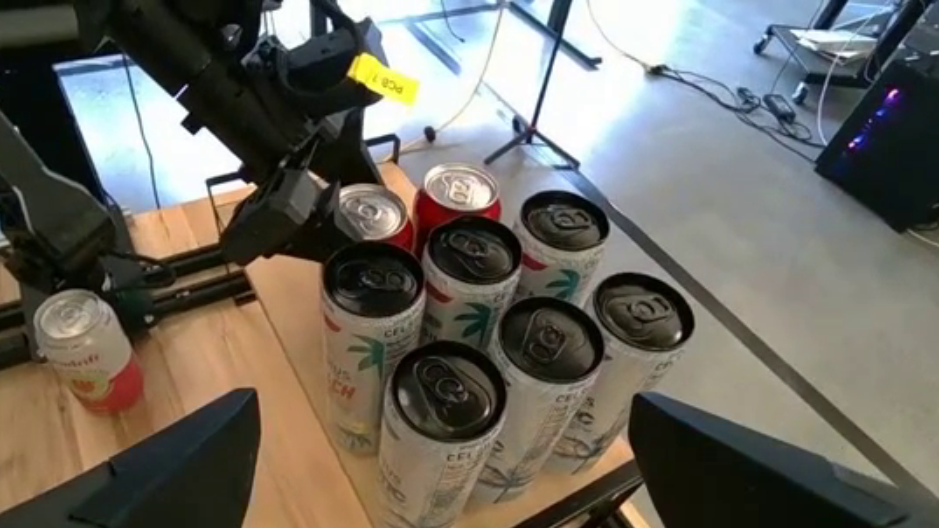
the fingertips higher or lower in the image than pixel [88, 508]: higher
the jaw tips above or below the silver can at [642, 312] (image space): below
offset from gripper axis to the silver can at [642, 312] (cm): right: 11.5; down: 4.9
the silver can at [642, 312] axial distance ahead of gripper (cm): 18.8
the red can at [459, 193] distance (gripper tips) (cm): 31.9
